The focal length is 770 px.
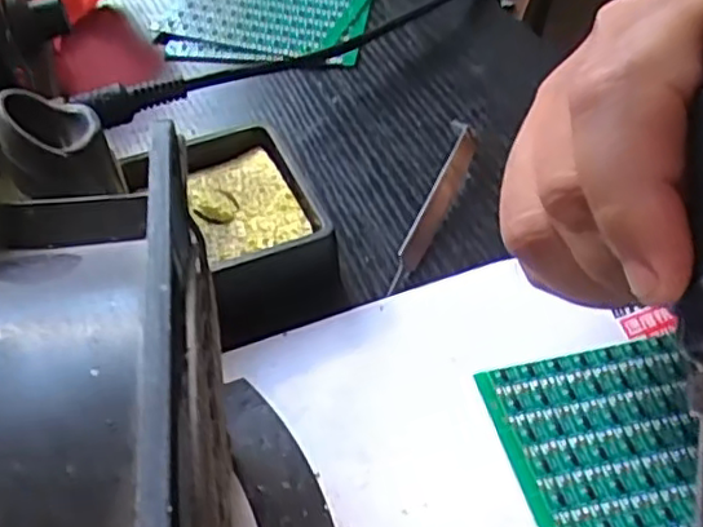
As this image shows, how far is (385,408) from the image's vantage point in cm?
23.7

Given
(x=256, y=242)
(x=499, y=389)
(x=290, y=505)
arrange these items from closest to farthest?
(x=290, y=505)
(x=499, y=389)
(x=256, y=242)

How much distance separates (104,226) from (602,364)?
0.538ft

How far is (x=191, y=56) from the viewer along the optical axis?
1.206ft

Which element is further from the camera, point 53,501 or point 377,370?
point 377,370

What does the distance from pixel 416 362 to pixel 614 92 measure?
0.114 meters

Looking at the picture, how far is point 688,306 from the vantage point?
0.528ft

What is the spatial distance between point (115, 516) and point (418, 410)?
5.96 inches

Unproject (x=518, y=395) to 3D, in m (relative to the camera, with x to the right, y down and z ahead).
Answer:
(0.050, 0.040, 0.237)

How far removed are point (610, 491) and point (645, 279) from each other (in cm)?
8.1

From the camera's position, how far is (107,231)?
0.472 ft

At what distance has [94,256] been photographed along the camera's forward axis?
14.1 cm

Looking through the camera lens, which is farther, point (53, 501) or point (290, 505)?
point (290, 505)

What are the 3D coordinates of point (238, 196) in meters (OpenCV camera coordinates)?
(-0.042, -0.024, 0.278)

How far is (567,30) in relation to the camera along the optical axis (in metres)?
1.258

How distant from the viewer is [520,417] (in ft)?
0.758

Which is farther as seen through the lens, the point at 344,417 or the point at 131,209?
the point at 344,417

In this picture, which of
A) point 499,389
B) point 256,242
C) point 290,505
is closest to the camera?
point 290,505

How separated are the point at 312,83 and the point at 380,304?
0.134m

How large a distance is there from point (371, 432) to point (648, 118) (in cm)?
12.1

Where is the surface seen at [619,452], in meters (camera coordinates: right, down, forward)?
(0.075, 0.054, 0.225)

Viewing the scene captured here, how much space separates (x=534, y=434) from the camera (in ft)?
0.749

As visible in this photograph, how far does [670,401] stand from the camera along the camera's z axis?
9.23 inches
